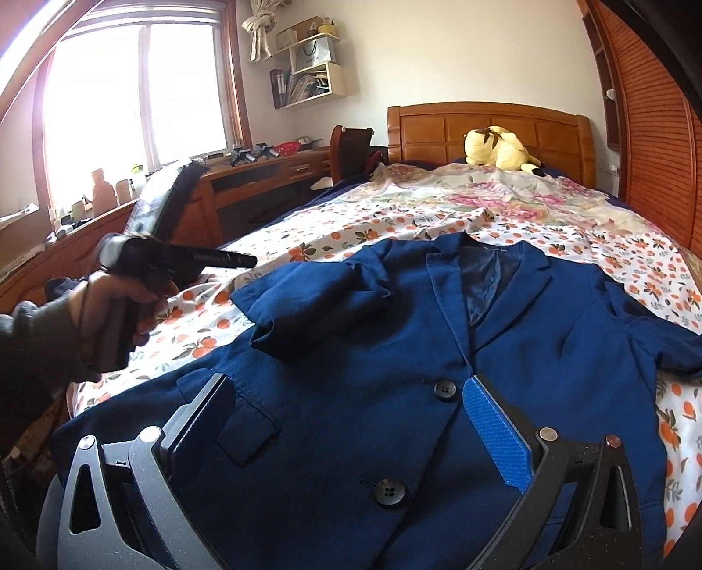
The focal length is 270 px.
Along the viewing direction, how far away is the long desk at pixel (263, 175)? Measure in cm. Use a full sentence. -> Seen from the camera, the long desk at pixel (263, 175) lies at a depth of 139.7 cm.
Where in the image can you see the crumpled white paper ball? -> There isn't a crumpled white paper ball in this view.
Can the camera see the wooden headboard right now? -> yes
From the camera's point of view, which is nearer: pixel (504, 388) or the blue blazer at pixel (395, 333)? Use a full sentence. -> Measured from the camera, the closer of pixel (504, 388) and the blue blazer at pixel (395, 333) is pixel (504, 388).
What is the depth value of the plush toy? Measure in cm. Use a full sentence. -> The distance from the camera to the plush toy is 117.7 cm.
Pixel (205, 191) — depth? Measure in cm. Use a full sentence. -> The camera depth at pixel (205, 191) is 105.0 cm.
Measured from the camera, is pixel (154, 358) farther than pixel (206, 150)? -> no
